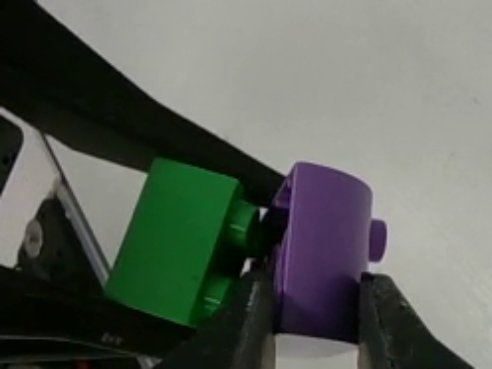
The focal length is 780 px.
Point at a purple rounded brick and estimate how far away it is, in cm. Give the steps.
Location: (334, 237)
Edge pixels: (329, 167), (329, 336)
Size in pixels = 336 − 167 = 169 px
True size ≈ 3.1 cm
Distance from the camera = focal length × true size / size in pixels = 780 × 3.1 / 169 = 14.3 cm
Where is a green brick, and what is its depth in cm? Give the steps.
Location: (189, 243)
Edge pixels: (161, 317), (216, 174)
Size in pixels = √((216 − 161)² + (317 − 174)²) = 153 px
True size ≈ 3.1 cm
Distance from the camera = focal length × true size / size in pixels = 780 × 3.1 / 153 = 15.8 cm
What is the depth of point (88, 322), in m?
0.15
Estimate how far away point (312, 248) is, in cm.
14.1
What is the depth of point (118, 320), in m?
0.15
